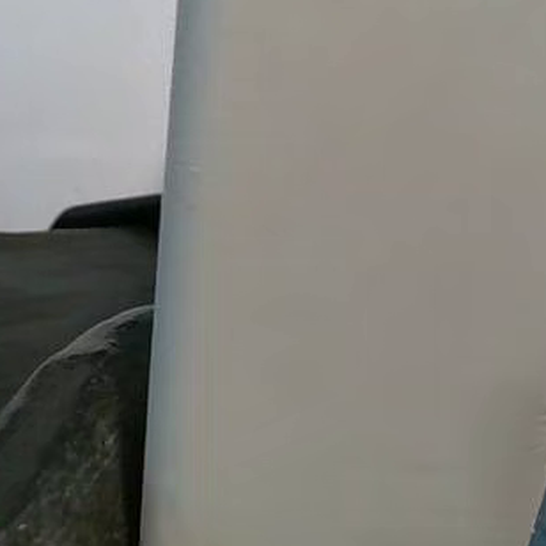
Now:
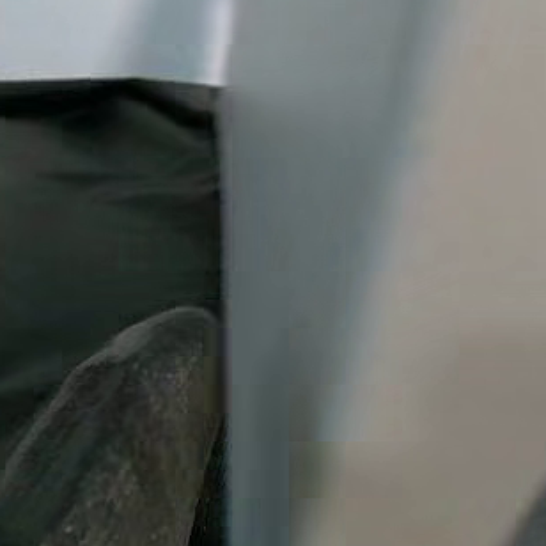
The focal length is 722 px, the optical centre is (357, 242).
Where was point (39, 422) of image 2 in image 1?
on the gripper
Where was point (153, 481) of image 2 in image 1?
on the gripper
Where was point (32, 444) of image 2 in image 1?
on the gripper
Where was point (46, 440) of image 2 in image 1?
on the gripper
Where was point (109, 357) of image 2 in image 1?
on the gripper
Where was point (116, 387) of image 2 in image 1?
on the gripper
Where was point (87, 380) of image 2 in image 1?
on the gripper
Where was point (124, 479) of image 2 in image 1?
on the gripper
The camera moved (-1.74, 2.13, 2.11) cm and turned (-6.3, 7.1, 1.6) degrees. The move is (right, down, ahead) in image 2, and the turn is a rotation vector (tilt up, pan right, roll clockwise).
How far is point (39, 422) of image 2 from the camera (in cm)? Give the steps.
In image 1: it moves with the camera, so can't triangulate
Depth by eye ≈ 6.9 cm
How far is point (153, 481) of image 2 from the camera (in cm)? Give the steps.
In image 1: it moves with the camera, so can't triangulate
Depth by eye ≈ 7.1 cm
